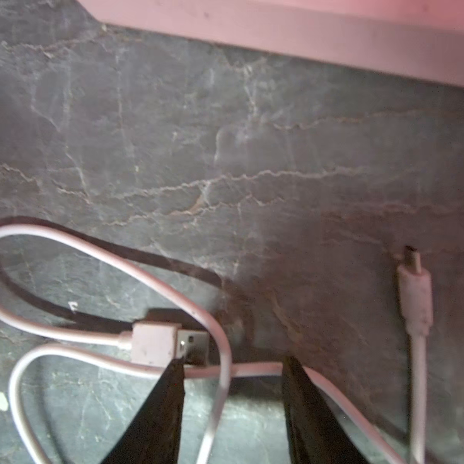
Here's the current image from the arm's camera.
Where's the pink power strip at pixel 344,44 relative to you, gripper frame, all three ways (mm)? Right 35 mm; up 99 mm; forward 34 mm.
